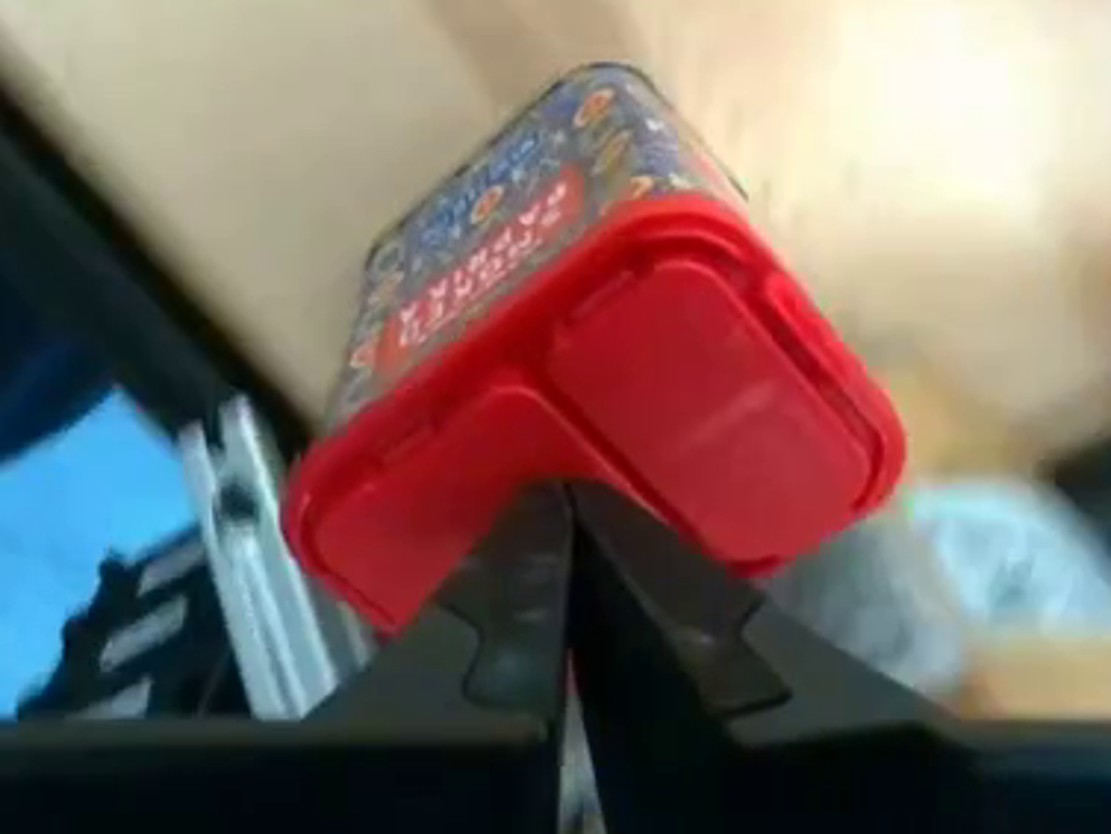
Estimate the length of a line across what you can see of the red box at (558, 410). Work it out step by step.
Physical size ≈ 6.0 cm
Endpoints: (324, 582), (773, 253)
Apparent size = √((773 − 324)² + (582 − 253)²) = 557 px
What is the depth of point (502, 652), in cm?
6.5
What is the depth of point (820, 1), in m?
0.158
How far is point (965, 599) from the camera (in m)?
0.118
